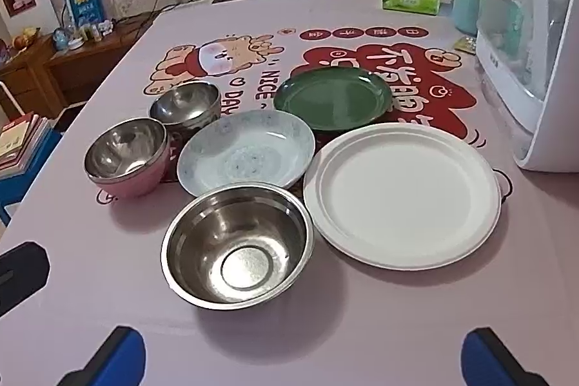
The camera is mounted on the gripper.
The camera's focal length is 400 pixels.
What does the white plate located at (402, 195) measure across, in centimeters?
22.9 cm

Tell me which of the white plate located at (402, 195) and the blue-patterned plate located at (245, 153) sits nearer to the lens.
The white plate

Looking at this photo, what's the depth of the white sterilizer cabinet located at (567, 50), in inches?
11.8 in

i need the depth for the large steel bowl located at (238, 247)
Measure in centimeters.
42.9 cm

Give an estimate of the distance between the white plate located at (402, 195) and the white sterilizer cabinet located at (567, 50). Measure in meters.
0.251 m

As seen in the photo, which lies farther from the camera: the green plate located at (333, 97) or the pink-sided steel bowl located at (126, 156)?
The green plate

